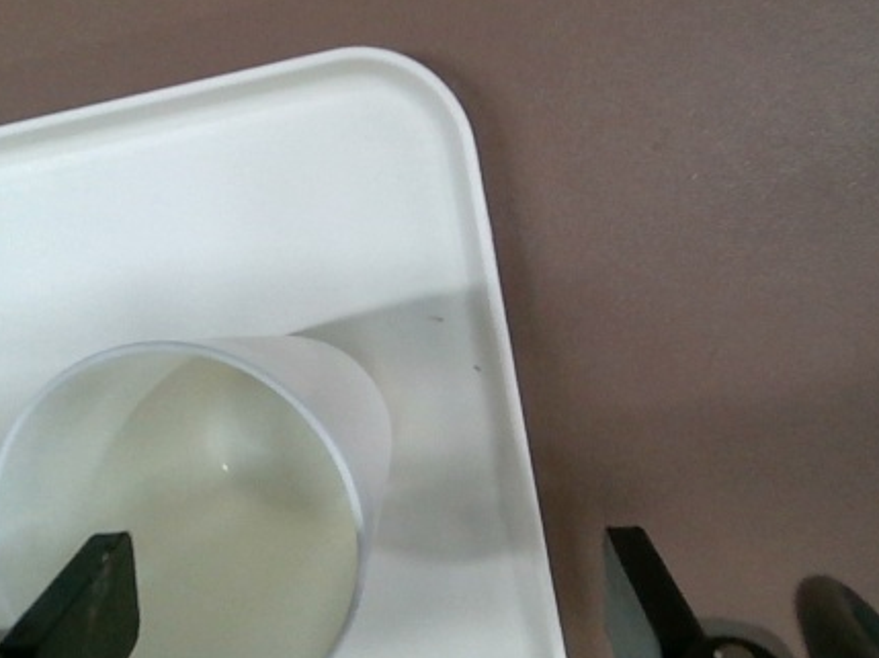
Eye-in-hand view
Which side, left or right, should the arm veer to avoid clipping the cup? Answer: Right
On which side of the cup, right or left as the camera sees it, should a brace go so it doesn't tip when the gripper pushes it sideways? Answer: Left
